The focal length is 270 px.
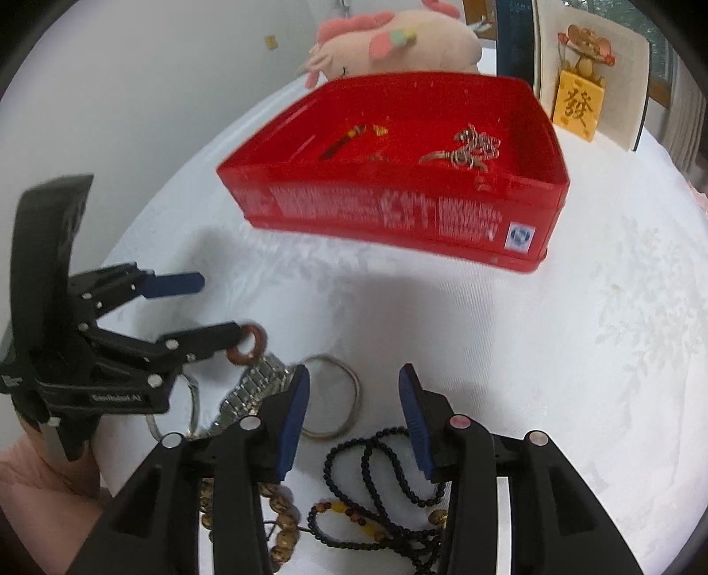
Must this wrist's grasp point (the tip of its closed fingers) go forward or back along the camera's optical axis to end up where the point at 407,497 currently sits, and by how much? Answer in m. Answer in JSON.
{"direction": "back", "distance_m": 0.026}

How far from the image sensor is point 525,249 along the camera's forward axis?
0.431 ft

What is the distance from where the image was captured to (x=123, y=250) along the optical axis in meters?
0.34

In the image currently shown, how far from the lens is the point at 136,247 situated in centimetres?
32.2

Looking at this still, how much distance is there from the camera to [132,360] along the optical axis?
0.10 meters

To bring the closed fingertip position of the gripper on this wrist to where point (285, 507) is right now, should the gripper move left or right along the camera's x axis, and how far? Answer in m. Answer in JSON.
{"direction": "left", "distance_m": 0.036}

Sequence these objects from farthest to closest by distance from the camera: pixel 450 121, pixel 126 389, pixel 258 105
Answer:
pixel 258 105, pixel 450 121, pixel 126 389

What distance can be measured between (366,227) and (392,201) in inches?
1.33

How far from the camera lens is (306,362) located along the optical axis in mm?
155

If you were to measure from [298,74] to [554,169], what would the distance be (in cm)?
45.4

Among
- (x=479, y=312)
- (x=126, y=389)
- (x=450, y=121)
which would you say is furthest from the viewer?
(x=450, y=121)

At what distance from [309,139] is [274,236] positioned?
0.15 metres

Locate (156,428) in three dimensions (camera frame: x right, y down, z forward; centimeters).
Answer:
(-15.5, 10.0, 15.5)

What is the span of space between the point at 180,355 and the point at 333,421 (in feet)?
0.29

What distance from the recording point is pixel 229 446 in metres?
0.06

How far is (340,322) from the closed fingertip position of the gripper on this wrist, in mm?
42

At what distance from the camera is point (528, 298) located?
0.14 metres

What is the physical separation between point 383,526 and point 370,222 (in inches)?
6.88

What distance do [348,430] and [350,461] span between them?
0.66 inches

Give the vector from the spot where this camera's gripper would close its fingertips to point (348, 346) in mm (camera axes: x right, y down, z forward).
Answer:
(-4, -11, 25)

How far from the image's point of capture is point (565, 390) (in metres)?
0.11

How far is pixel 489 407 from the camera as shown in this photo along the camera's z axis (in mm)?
117

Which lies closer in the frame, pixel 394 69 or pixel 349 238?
pixel 349 238

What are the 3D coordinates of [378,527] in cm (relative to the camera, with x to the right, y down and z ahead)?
(1.2, 10.8, 9.6)

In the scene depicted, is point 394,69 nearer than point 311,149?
No

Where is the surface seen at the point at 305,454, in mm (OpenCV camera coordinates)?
(-26, 81, 127)

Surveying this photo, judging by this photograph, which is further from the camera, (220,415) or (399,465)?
(220,415)
